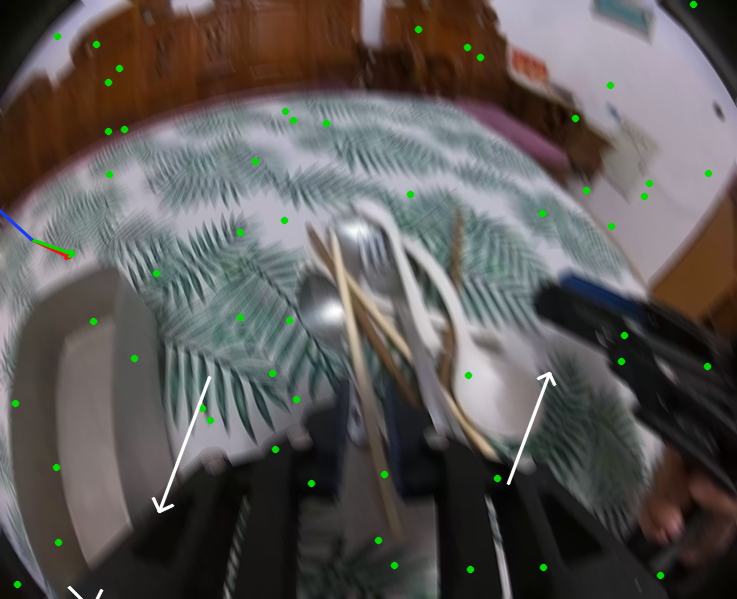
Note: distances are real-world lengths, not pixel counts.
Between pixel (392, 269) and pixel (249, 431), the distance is 141 millimeters.
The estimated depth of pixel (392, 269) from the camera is 199 millimeters.
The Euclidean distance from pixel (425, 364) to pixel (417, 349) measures 11 millimeters.
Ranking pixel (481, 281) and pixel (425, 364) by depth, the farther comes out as pixel (481, 281).
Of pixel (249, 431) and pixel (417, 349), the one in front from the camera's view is pixel (249, 431).
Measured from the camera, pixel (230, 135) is 319 millimeters away.
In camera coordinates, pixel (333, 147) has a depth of 312 millimeters.
